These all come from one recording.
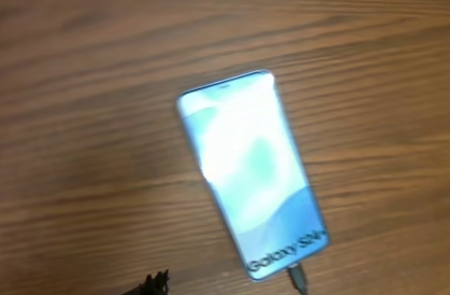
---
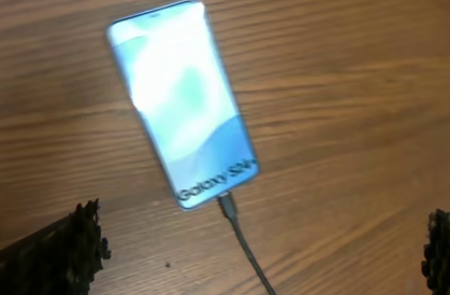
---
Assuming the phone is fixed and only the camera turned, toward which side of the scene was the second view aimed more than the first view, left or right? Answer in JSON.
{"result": "right"}
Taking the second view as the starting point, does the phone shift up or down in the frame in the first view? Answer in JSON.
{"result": "down"}
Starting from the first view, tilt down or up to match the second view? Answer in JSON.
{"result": "down"}
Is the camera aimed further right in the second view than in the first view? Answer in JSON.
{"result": "yes"}
